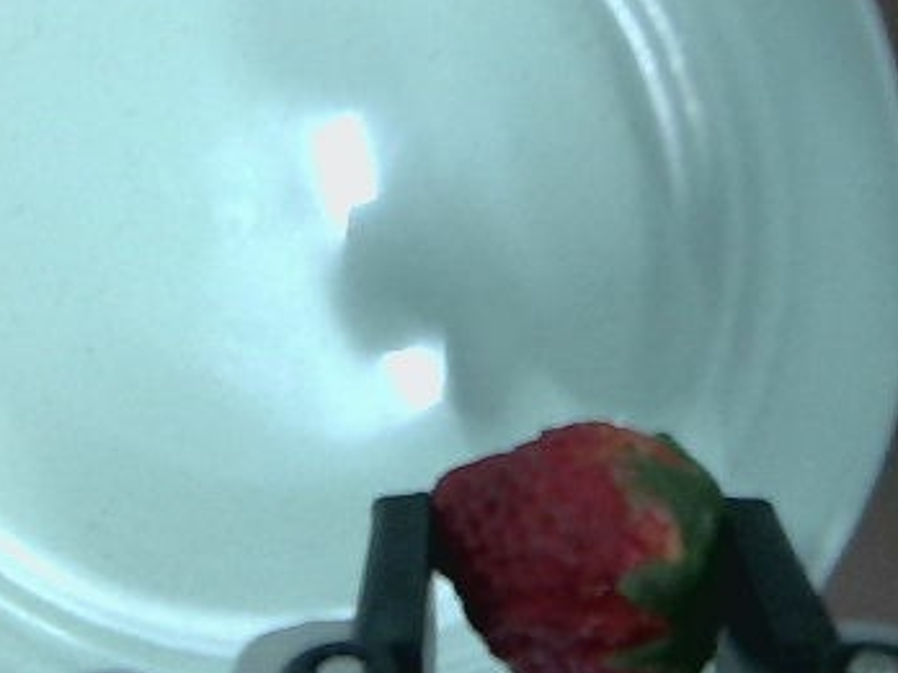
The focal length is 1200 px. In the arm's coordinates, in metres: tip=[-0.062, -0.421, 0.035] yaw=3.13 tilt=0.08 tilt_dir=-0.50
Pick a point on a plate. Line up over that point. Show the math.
Plate: at (246, 47)
Spot straight below the gripper: (548, 616)
Offset right in the image ≈ -0.046 m
Offset up in the image ≈ 0.078 m
Image right, in the arm's axes = (cos(yaw), sin(yaw)) = (cos(3.13), sin(3.13)) = (-1.000, 0.012)
Image up, in the arm's axes = (-sin(yaw), cos(yaw)) = (-0.012, -1.000)
Move = offset right × image right + offset up × image up = -0.046 × (-1.000, 0.012) + 0.078 × (-0.012, -1.000) = (0.045, -0.079) m
Target = tip + move = (-0.062, -0.421) + (0.045, -0.079) = (-0.017, -0.500) m
Length of the move = √(0.045² + (-0.079)²) = 0.091 m
Lined up already (within 0.02 m)? 0.091 ≥ 0.02, so no
